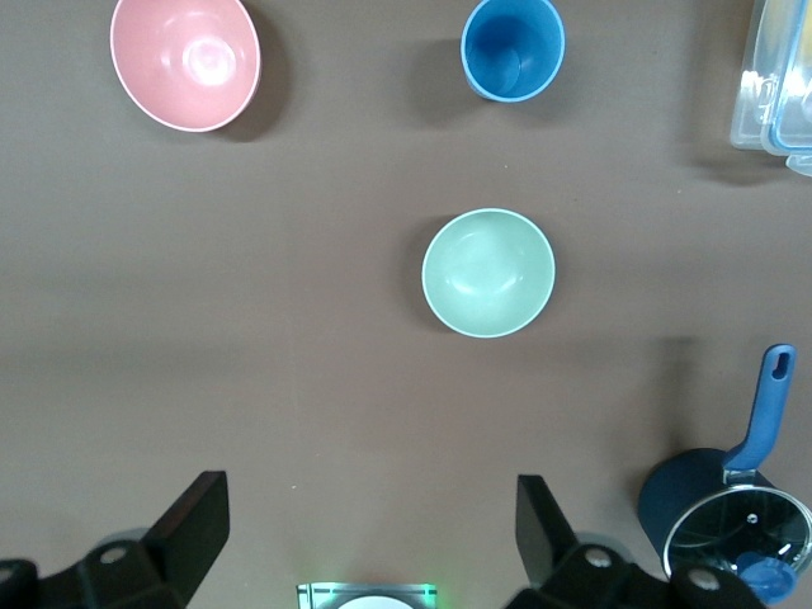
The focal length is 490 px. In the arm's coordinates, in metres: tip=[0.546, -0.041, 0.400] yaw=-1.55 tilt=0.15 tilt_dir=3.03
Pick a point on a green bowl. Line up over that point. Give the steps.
Green bowl: at (489, 265)
Where the gripper would land: (403, 265)
Offset right in the picture ≈ 0.096 m
Offset up in the picture ≈ -0.001 m
Picture right, in the arm's axes = (cos(yaw), sin(yaw)) = (cos(-1.55), sin(-1.55)) = (0.021, -1.000)
Picture up, in the arm's axes = (-sin(yaw), cos(yaw)) = (1.000, 0.021)
Move = offset right · picture right + offset up · picture up = 0.096 · (0.021, -1.000) + (-0.001) · (1.000, 0.021) = (0.001, -0.096) m
Target = tip + move = (0.546, -0.041) + (0.001, -0.096) = (0.547, -0.137) m
Distance to move = √(0.001² + (-0.096)²) = 0.096 m
Lined up before moving (within 0.02 m)? 0.096 ≥ 0.02, so no
